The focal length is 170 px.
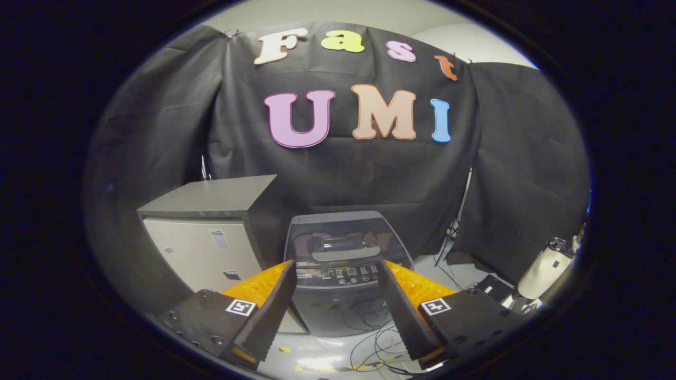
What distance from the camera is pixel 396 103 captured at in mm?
649

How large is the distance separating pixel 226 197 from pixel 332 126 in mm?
541

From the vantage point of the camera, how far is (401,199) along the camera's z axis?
34.16 inches

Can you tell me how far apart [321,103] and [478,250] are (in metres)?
1.611

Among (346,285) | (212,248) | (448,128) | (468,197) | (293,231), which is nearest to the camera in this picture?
(212,248)

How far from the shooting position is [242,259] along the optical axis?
0.291m

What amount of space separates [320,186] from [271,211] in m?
0.401

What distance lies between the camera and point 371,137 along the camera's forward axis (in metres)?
0.711

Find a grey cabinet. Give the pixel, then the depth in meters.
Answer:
(211, 231), 0.258 meters

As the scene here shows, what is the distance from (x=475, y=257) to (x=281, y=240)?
5.036ft

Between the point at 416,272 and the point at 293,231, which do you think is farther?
the point at 416,272

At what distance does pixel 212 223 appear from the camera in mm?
252

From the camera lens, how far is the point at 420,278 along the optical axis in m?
0.101

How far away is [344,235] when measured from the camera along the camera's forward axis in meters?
0.559

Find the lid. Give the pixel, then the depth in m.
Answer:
(340, 235), 0.563 m

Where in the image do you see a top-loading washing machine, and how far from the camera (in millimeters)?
(346, 274), 394 millimeters

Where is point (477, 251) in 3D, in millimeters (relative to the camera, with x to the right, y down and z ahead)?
(1134, 520, 1039)

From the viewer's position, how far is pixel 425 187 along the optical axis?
855 millimetres

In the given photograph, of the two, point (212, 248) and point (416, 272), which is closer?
point (212, 248)

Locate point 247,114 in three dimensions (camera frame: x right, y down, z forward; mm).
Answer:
(-425, -426, 611)
